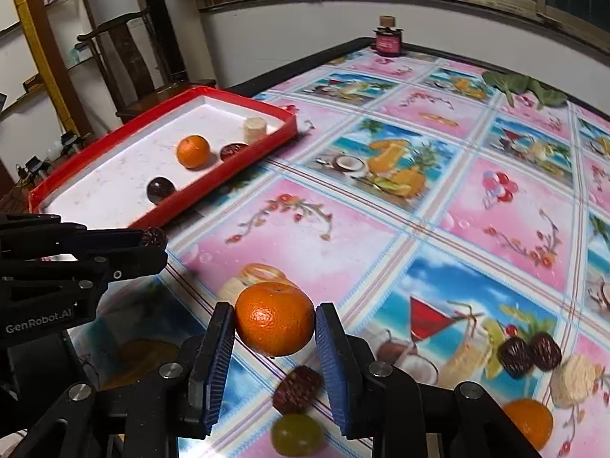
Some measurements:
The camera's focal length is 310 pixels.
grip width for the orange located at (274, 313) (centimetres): 3.0
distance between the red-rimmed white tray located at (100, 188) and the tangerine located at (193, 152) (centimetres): 13.2
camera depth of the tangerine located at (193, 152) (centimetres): 30.9
